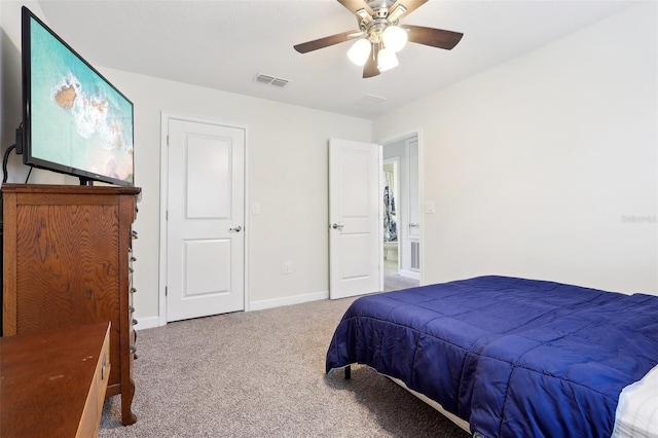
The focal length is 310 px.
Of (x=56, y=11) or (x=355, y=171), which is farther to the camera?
(x=355, y=171)

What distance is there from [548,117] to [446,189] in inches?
41.8

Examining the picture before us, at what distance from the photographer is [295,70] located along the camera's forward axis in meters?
2.82

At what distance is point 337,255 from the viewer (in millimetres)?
3836

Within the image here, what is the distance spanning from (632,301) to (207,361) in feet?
8.35

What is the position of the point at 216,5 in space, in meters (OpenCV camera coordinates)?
(-0.72, -1.36, 1.96)

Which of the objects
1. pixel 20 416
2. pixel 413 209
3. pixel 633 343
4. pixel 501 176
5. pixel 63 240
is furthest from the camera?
pixel 413 209

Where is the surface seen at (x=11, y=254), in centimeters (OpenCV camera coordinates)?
(-125, 14, 121)

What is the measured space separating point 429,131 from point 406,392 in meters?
2.64

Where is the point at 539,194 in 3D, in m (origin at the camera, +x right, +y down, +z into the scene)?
(1.69, -0.19, 2.46)

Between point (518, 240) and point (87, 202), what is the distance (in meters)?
2.96

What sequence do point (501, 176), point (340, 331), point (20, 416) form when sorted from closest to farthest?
1. point (20, 416)
2. point (340, 331)
3. point (501, 176)

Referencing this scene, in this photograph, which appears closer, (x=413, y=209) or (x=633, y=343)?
(x=633, y=343)

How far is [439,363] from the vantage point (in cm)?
121

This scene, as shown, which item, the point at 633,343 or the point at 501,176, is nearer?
the point at 633,343

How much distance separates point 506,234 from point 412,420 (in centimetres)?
185

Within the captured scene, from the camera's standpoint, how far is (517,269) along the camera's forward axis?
2596 mm

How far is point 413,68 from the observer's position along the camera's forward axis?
2.79 meters

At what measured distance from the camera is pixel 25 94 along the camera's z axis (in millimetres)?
1227

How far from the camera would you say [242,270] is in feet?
11.0

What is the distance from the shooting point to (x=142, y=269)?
2.88 meters

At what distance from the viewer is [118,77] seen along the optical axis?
2791 mm

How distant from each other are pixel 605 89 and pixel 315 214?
2.82 m
